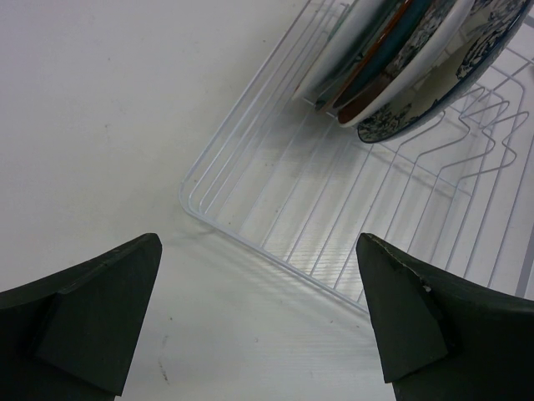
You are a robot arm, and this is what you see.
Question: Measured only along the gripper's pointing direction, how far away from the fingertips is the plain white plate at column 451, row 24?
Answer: 17.4 cm

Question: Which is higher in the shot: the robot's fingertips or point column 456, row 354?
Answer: the robot's fingertips

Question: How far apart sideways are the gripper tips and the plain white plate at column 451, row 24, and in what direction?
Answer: right: 14.2 cm

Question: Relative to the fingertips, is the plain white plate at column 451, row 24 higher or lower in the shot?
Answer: higher

